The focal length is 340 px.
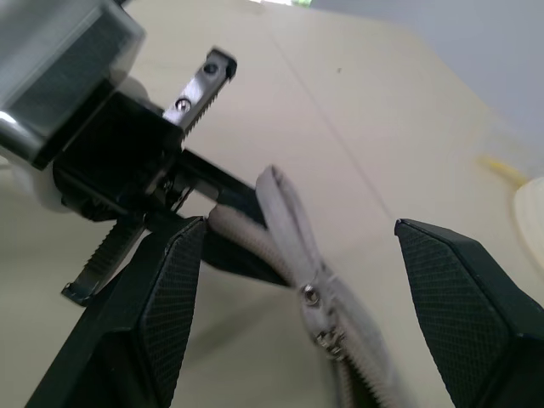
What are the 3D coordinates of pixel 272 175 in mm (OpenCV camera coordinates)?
(2, -12, 140)

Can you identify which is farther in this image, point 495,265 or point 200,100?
point 200,100

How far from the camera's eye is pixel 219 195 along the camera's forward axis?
5.55 inches

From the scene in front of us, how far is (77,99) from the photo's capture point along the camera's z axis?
7.7cm

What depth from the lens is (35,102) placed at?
73 mm

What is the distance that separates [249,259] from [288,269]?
0.056 feet

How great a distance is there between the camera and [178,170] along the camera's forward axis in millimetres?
141

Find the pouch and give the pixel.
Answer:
[286, 209]

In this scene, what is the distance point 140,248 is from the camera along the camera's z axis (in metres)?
0.07

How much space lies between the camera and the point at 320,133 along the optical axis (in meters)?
0.37

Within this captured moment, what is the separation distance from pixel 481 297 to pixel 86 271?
0.12 meters

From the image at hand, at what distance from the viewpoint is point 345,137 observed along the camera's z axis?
0.38m

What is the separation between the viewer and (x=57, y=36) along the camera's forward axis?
7.2cm

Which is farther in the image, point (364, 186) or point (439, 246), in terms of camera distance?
point (364, 186)

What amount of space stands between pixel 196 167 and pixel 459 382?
0.367 feet

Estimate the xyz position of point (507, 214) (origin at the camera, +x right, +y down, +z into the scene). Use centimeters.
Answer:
(26.9, 1.2, 37.5)

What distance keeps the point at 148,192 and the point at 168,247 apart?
0.06 m

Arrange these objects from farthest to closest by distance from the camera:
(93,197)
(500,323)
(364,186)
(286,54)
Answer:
(286,54), (364,186), (93,197), (500,323)
